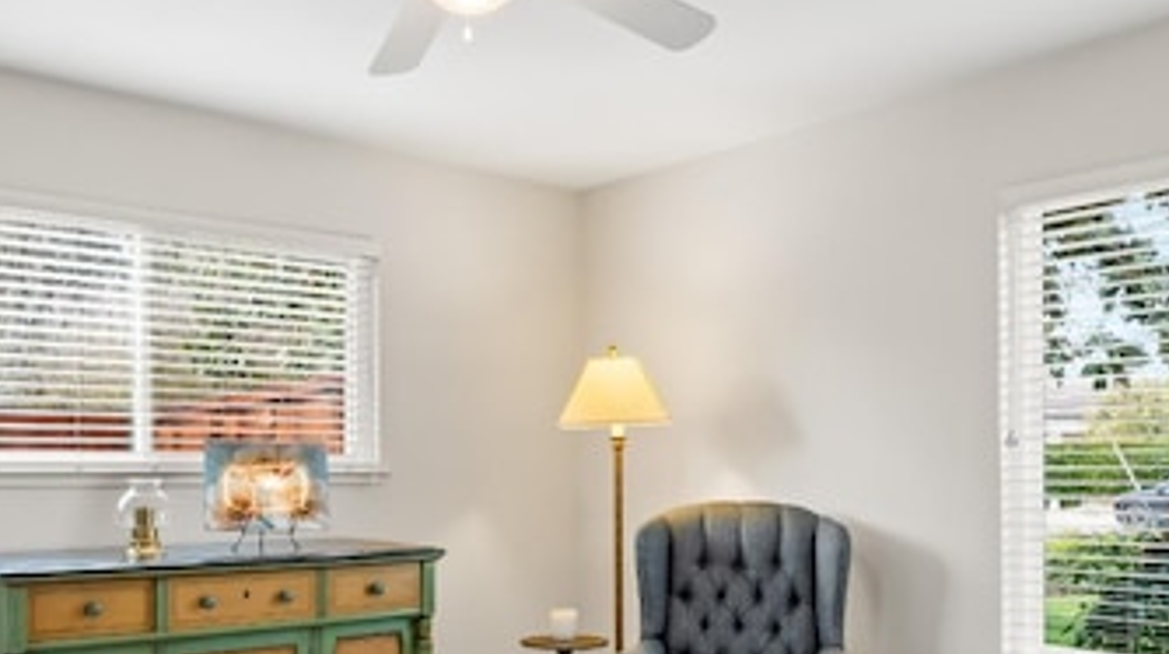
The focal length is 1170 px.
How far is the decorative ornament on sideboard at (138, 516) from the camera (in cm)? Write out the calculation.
Endpoints: (141, 480), (144, 563)
Real size ~ 25.6 cm
Apparent size = sqrt((144 - 141)**2 + (563 - 480)**2) = 83 px
Distance from the camera = focal length * real size / apparent size = 1170 * 25.6 / 83 = 360.9 cm
